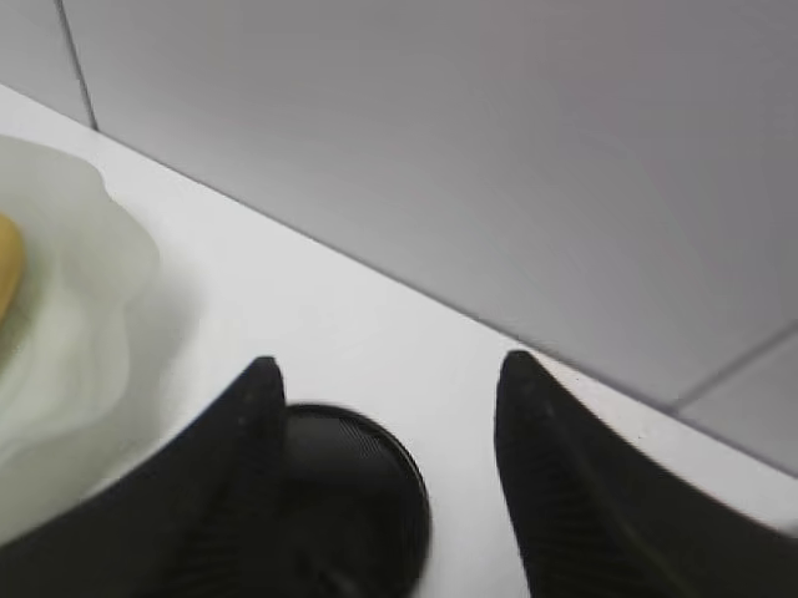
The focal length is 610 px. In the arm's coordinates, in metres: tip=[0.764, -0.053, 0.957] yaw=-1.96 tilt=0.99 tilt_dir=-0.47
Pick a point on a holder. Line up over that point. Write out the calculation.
Holder: at (363, 500)
Going straight down, the gripper lands at: (345, 542)
Error right in the image ≈ 0.008 m
Error up in the image ≈ 0.017 m
Image right, in the arm's axes = (cos(yaw), sin(yaw)) = (cos(-1.96), sin(-1.96)) = (-0.379, -0.925)
Image up, in the arm's axes = (-sin(yaw), cos(yaw)) = (0.925, -0.379)
Move = error right * image right + error up * image up = 0.008 * (-0.379, -0.925) + 0.017 * (0.925, -0.379) = (0.013, -0.014) m
Goal = tip + move = (0.764, -0.053) + (0.013, -0.014) = (0.777, -0.067) m
Length of the move = sqrt(0.013^2 + (-0.014)^2) = 0.019 m
Lined up before the move (within 0.02 m)? 0.019 < 0.02, so yes
